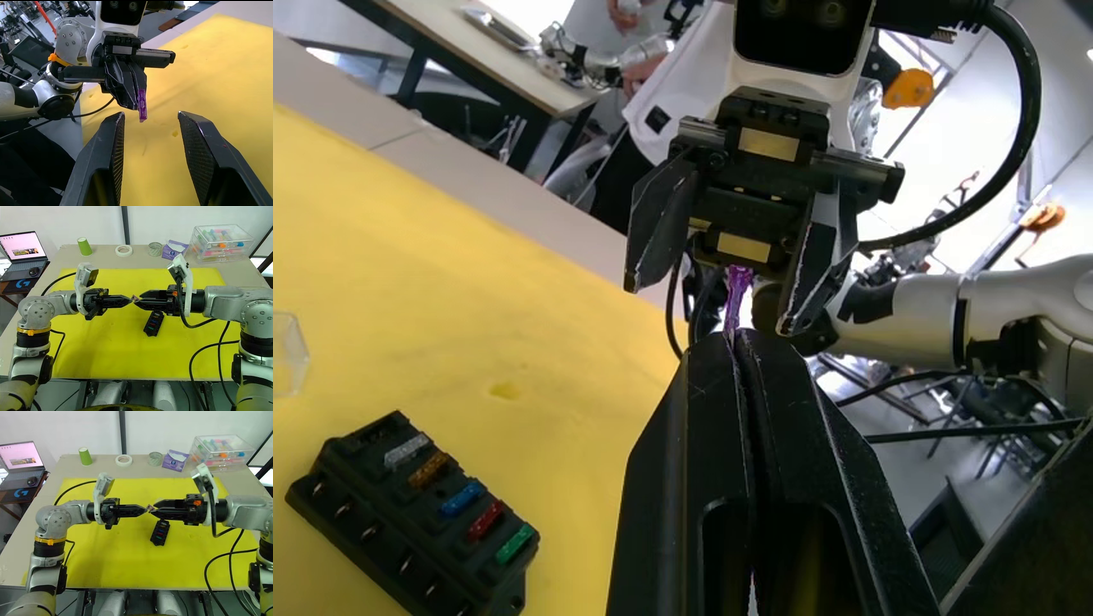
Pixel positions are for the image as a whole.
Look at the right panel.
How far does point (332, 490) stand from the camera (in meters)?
0.19

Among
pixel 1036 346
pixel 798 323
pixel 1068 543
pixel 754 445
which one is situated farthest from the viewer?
pixel 1036 346

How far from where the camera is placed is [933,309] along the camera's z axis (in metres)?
0.34

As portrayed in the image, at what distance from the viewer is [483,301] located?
38.2 centimetres

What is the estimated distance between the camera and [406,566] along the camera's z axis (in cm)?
18.7

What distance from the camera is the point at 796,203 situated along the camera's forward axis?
172 mm

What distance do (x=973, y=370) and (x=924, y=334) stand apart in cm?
3.7

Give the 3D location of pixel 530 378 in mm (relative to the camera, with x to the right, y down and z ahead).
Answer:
(-102, 49, 344)

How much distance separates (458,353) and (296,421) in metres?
0.10

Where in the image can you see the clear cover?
[282, 355]

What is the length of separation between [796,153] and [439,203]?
410 millimetres

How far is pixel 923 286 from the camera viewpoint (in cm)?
34.9

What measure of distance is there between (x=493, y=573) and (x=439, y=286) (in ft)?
0.78

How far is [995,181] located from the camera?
19.0 centimetres

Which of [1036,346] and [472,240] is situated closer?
[1036,346]

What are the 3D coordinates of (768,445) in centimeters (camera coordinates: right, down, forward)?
(1.1, 1.8, 6.4)

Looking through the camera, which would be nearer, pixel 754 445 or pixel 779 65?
pixel 754 445

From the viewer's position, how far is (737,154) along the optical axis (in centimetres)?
16.9
